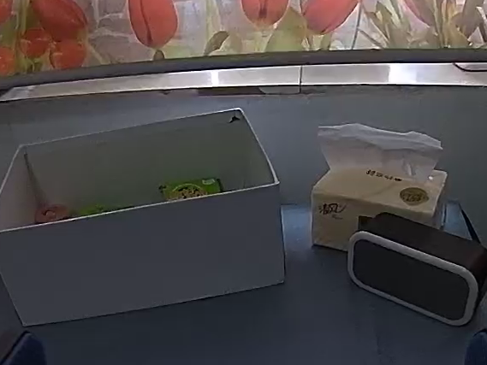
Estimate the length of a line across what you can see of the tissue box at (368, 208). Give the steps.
True span ≈ 14.1 cm
Endpoints: (311, 208), (443, 208)
Span in pixels = 443 - 311 = 132 px
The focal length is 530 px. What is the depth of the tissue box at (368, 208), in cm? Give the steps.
Distance = focal length · true span / span in pixels = 530 · 14.1 / 132 = 56.6 cm
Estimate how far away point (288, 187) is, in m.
0.765
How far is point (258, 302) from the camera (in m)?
0.523
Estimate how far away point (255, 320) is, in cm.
50.0
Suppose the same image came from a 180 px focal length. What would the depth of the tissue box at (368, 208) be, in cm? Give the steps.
Distance = focal length · true span / span in pixels = 180 · 14.1 / 132 = 19.2 cm
